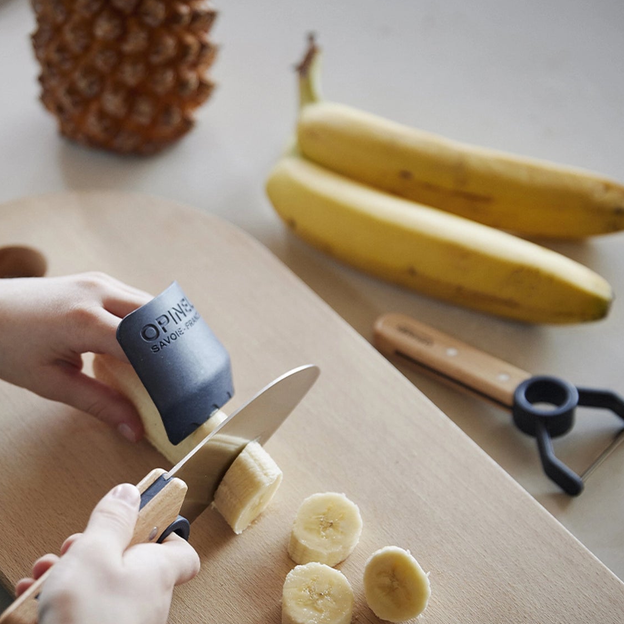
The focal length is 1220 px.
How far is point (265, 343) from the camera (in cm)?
60.4
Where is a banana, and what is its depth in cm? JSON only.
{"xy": [460, 170], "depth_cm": 66.4}
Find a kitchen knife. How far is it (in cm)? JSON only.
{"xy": [175, 492], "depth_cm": 48.9}
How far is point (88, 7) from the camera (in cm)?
64.5
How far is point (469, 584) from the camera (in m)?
0.53
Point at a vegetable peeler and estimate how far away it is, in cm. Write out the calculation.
Location: (507, 391)
Edges: (376, 321), (617, 445)
Apparent size = √((617 − 376)² + (445 − 321)²) = 271 px
True size ≈ 13.5 cm
Depth = focal length × true size ÷ apparent size = 1220 × 13.5 ÷ 271 = 60.8 cm
